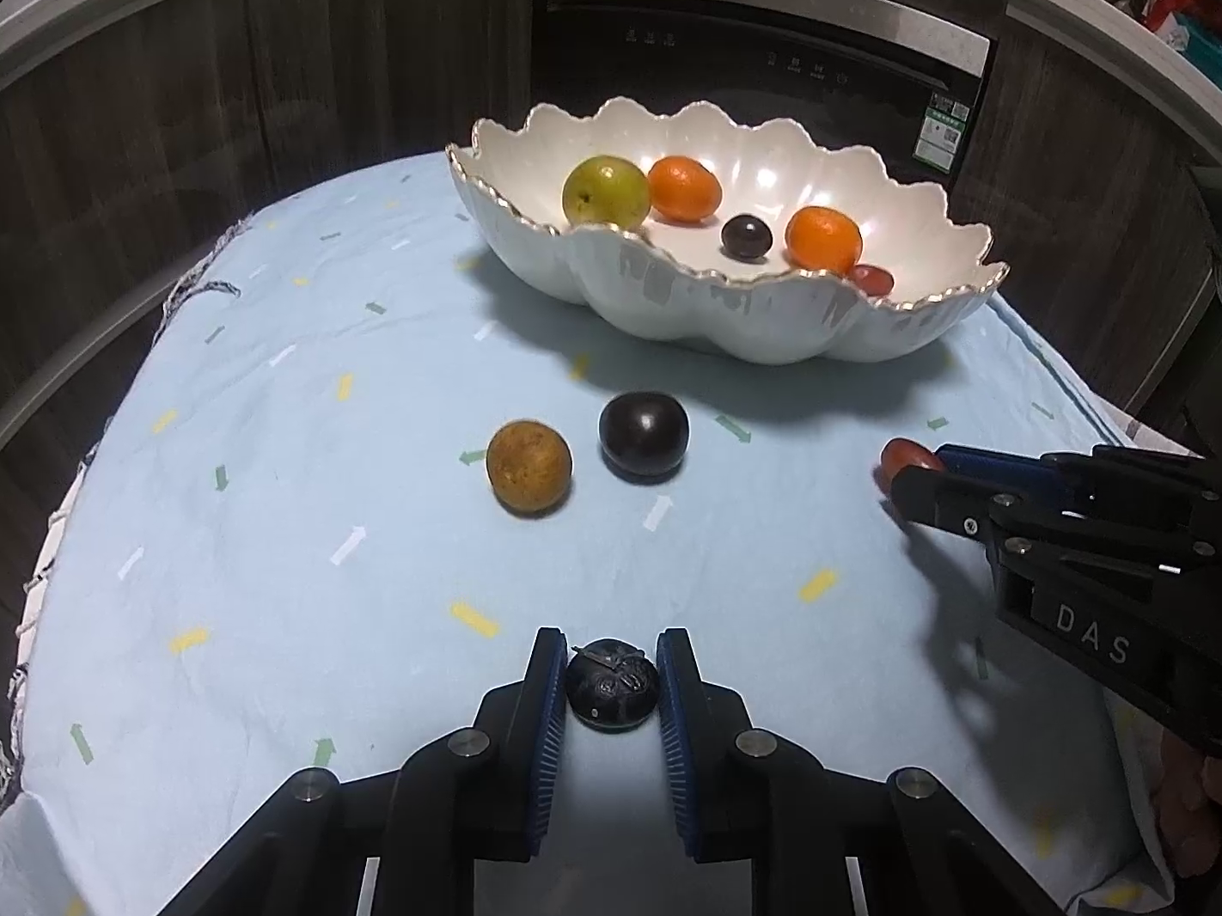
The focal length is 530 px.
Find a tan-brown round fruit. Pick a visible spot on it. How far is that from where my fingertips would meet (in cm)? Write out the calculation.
Where the fingertips would meet: pixel (607, 646), depth ≈ 13.1 cm
Tan-brown round fruit: pixel (528, 467), depth ≈ 14.8 cm
Ahead = object depth − fingertip depth = 14.8 − 13.1 = 1.7 cm
Right of the fingertips ≈ -2.2 cm
Down from the fingertips ≈ -4.6 cm
Distance = √(ahead² + right² + down²) = √(1.7² + (-2.2)² + (-4.6)²) = 5.4 cm
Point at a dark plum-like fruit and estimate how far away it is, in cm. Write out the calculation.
Location: (644, 433)
Edges: (599, 438), (689, 438)
Apparent size = 689 − 599 = 90 px
True size ≈ 2.8 cm
Distance = focal length × true size / apparent size = 530 × 2.8 / 90 = 16.5 cm
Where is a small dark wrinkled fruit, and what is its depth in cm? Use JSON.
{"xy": [612, 687], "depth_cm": 11.2}
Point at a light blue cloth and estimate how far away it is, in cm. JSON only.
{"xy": [272, 459], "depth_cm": 16.5}
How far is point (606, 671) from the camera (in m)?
0.11
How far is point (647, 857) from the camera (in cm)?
10.1
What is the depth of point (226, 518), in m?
0.15
